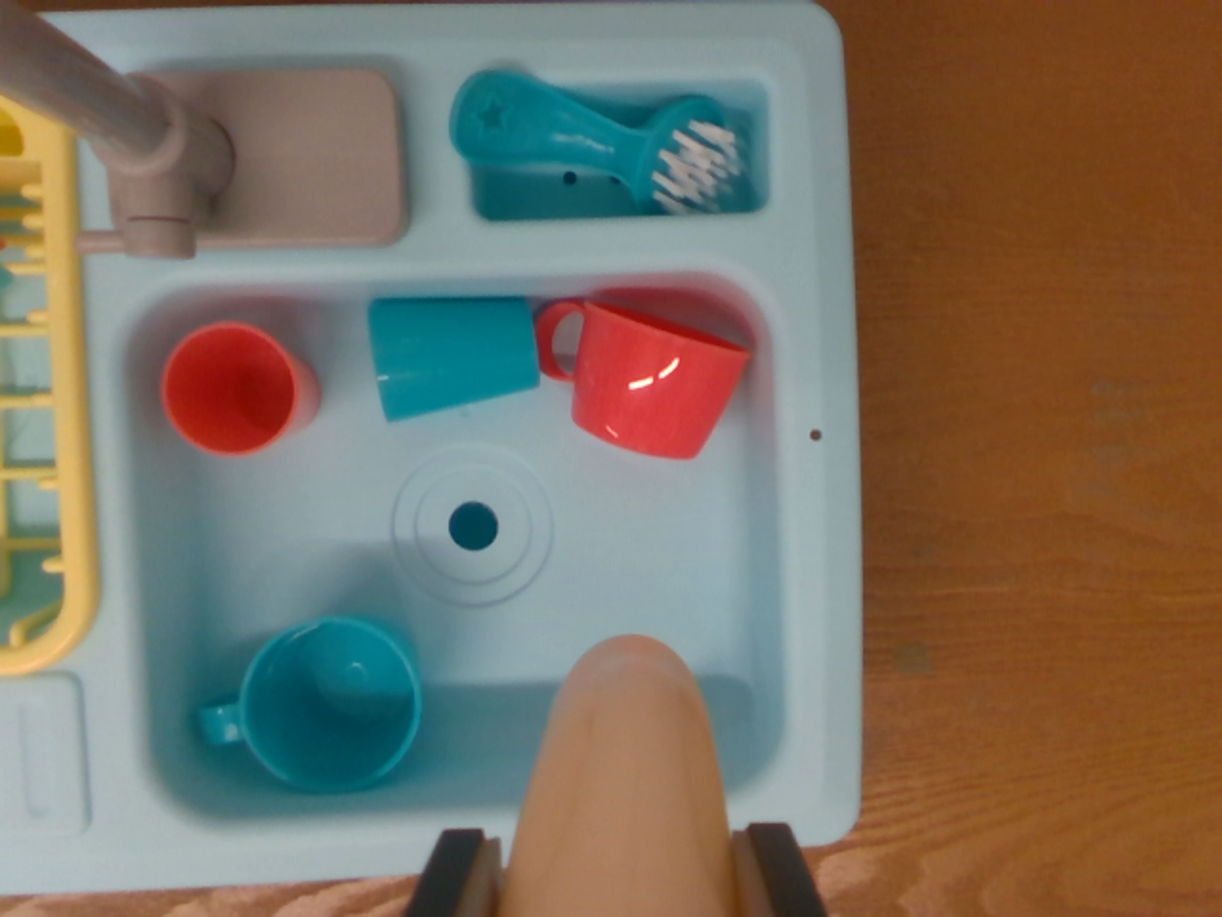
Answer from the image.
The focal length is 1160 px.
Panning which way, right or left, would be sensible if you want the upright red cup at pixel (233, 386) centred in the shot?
Left
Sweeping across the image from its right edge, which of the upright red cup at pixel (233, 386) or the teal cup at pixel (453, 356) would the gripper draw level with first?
The teal cup
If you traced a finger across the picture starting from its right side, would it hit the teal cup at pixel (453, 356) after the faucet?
No
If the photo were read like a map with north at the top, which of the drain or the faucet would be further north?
The faucet
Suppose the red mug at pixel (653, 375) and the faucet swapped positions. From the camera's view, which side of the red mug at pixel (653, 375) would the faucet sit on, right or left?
Right
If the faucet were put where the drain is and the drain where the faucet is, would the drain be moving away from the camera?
No
